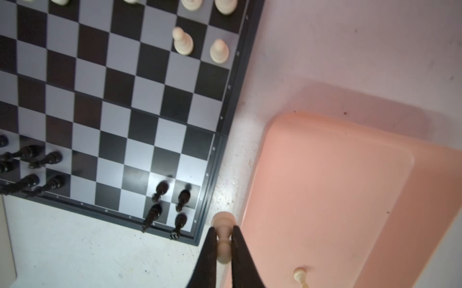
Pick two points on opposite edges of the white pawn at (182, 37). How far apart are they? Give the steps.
Actual span ≈ 2.1 cm
Edges: (181, 28), (185, 55)
Apparent span = √((185 − 181)² + (55 − 28)²) = 27 px
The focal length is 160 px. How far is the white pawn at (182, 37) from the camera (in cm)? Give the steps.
Distance from the camera = focal length × actual span / apparent span = 160 × 2.1 / 27 = 12.4 cm
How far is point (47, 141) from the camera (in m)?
0.166
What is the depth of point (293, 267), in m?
0.210
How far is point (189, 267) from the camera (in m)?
0.219
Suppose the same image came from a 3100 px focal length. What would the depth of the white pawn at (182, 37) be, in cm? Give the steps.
Distance from the camera = focal length × actual span / apparent span = 3100 × 2.1 / 27 = 241.1 cm
